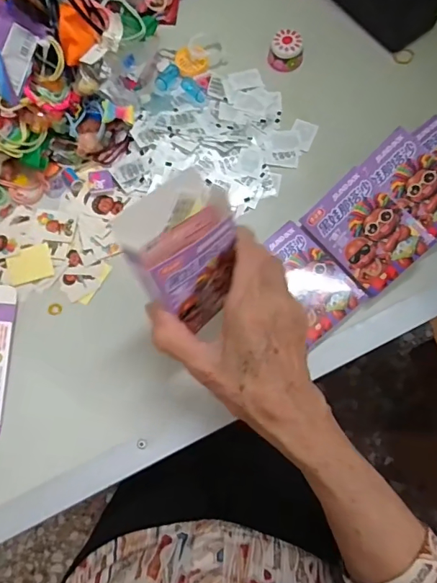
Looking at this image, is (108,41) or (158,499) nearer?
(108,41)

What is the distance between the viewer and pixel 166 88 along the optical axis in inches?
17.88

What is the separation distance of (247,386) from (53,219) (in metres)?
0.253

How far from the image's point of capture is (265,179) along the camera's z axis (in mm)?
428

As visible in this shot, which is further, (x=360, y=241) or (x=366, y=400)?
(x=366, y=400)

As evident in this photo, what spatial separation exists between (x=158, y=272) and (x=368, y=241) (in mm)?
191

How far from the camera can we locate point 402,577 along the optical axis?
30.0cm

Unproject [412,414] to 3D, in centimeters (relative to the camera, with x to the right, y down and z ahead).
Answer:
(43.0, 27.1, 99.8)

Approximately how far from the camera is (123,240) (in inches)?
10.50

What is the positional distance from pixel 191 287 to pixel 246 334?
0.051m

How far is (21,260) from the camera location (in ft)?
1.334

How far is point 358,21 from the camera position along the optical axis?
474mm

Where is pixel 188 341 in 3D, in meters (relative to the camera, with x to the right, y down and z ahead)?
(-0.019, 0.033, 0.293)

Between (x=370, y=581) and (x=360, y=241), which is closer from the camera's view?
(x=370, y=581)

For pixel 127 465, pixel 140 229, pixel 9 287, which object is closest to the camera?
pixel 140 229

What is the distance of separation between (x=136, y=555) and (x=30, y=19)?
475mm

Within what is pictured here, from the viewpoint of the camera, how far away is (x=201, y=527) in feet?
1.351

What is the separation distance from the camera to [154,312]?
11.82 inches

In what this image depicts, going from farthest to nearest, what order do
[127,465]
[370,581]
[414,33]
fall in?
[414,33], [127,465], [370,581]

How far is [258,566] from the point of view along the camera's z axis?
14.51 inches

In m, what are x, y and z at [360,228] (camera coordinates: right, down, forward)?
(0.118, -0.053, 0.375)

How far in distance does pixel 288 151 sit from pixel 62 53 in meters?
0.221

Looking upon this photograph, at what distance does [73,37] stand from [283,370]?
336mm
